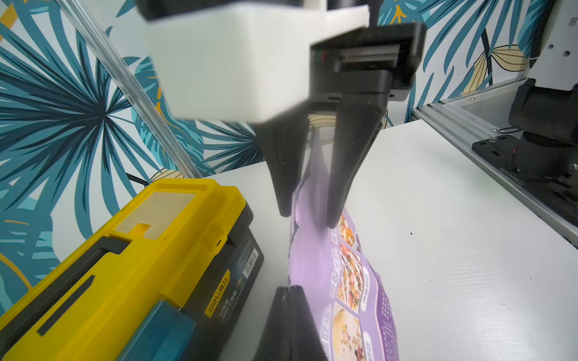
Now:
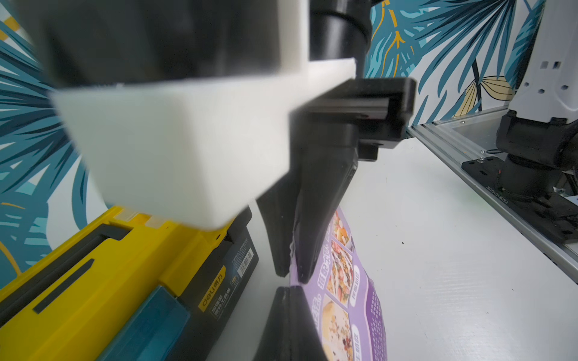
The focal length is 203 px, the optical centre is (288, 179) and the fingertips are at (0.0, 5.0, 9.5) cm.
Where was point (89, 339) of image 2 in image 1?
out of view
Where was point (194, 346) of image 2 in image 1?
[203, 352]
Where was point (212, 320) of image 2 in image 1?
[220, 325]
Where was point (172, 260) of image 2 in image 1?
[172, 272]
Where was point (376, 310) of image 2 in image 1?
[387, 311]
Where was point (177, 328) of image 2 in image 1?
[183, 339]
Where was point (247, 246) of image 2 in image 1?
[251, 246]
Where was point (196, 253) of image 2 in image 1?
[197, 262]
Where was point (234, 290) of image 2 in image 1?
[240, 292]
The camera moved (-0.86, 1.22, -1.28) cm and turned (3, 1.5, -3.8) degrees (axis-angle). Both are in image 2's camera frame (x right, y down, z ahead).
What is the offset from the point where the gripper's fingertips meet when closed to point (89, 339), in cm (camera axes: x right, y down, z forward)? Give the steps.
Same point in image 1: out of view, so can't triangulate
Estimated depth ~ 15.4 cm
Right of the camera ~ -15.2 cm
Down from the camera ~ 11.5 cm
Offset = (right, down, depth) - fingertips = (-15.2, 11.5, 15.4) - (0.0, 5.0, 9.5) = (-15.2, 6.5, 5.9) cm
Between the fingers? no
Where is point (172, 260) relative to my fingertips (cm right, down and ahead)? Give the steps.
Same point in image 1: (172, 272)
Lens distortion: small
With the camera's turn undone = (172, 272) rotated by (-3, -1.5, 3.8) degrees = (155, 278)
Shift in y = 278 - 260 = 18 px
Pixels from centre = 278 - 179 = 99 px
Depth = (focal length * move down - pixels from centre * move ahead) / shift = (203 * 1.22 - 99 * (-1.28)) / 18 = (247.66 - (-126.72)) / 18 = 374.38 / 18 = 20.8 cm
Right of the camera ~ -12.0 cm
Down from the camera ~ 7.8 cm
Offset = (right, down, depth) - fingertips = (-12.0, 7.8, 20.8) - (0.0, 5.0, 9.5) = (-12.0, 2.8, 11.3) cm
Between the fingers? no
